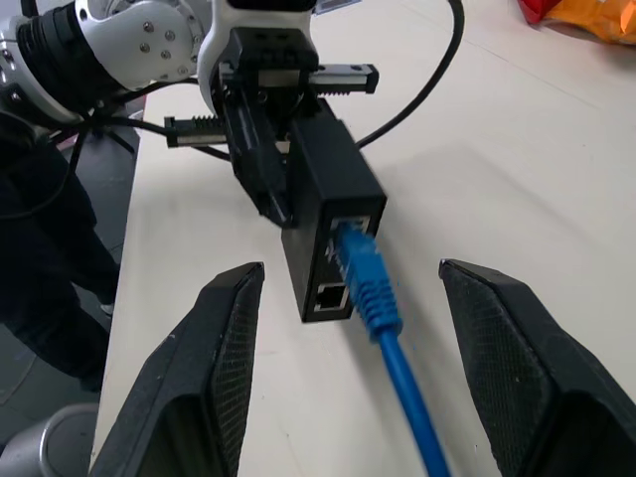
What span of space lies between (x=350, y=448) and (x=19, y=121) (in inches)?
10.36

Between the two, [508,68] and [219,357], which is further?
[508,68]

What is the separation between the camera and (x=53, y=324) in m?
0.860

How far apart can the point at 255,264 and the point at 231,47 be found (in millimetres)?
103

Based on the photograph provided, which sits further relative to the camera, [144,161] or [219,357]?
[144,161]

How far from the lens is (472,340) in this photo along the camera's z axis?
85 mm

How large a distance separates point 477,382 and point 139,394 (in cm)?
6.5

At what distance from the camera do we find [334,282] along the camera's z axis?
0.431 feet

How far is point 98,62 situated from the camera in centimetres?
21.3

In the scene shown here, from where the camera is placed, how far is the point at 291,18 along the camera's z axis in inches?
6.64

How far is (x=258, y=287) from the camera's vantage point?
0.112 meters

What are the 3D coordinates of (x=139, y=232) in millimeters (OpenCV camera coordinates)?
(-133, -5, 301)

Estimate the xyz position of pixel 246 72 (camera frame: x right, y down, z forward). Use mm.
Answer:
(-27, -68, 159)

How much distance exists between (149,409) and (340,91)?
0.163 meters

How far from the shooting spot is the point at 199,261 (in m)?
0.266

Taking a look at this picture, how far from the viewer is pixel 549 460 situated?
62 mm

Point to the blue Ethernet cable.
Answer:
[384,327]

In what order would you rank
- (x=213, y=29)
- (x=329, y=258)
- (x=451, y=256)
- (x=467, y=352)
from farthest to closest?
(x=451, y=256)
(x=213, y=29)
(x=329, y=258)
(x=467, y=352)
